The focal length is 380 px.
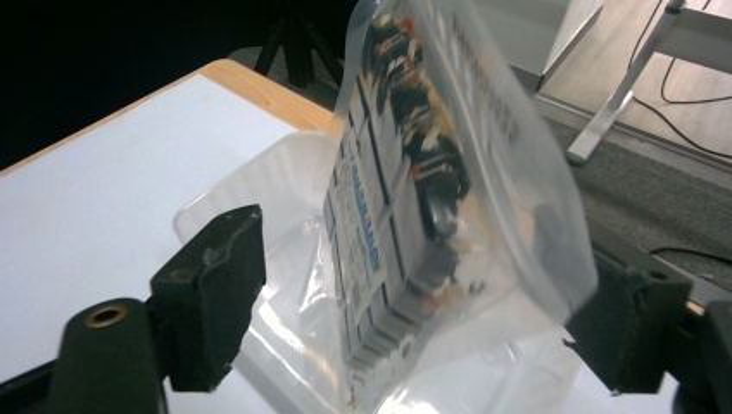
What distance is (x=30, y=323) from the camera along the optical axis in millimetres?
297

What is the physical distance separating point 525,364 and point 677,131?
1.576 meters

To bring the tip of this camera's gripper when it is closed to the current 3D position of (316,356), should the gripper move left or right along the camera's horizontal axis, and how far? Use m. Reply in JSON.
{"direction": "left", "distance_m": 0.045}

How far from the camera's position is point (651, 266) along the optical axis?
0.224 ft

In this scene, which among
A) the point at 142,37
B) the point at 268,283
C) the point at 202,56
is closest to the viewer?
the point at 268,283

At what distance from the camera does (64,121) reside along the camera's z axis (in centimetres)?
103.5

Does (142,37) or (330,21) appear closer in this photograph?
(142,37)

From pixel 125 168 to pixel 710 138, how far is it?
1.807 m

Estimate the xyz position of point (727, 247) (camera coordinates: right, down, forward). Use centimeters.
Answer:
(105.0, 11.4, 107.7)

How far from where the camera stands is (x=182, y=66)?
1.233 m

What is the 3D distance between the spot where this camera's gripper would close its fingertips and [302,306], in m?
0.211

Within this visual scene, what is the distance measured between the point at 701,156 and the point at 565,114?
0.464 meters

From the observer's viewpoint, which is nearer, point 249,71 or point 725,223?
point 249,71

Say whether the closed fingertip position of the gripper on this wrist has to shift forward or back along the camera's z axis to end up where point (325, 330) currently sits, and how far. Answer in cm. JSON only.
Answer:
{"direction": "forward", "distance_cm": 17.8}

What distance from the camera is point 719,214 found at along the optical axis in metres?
1.149

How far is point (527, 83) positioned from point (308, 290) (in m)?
1.566

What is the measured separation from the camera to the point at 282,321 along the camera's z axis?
295 millimetres

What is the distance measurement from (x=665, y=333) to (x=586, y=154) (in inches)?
55.70

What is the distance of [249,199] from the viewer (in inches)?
11.25

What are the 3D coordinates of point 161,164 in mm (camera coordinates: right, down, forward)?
(-220, -47, 405)

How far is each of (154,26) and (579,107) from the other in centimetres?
152.5

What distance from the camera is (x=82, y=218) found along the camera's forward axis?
36.1cm

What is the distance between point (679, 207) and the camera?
3.831ft

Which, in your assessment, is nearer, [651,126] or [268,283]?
[268,283]

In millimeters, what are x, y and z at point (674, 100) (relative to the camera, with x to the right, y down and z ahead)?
(1252, -433, 1502)

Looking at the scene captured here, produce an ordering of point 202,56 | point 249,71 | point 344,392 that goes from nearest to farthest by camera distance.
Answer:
1. point 344,392
2. point 249,71
3. point 202,56

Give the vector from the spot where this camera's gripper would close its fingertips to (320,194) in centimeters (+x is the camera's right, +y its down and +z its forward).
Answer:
(-4.9, -2.1, 23.0)
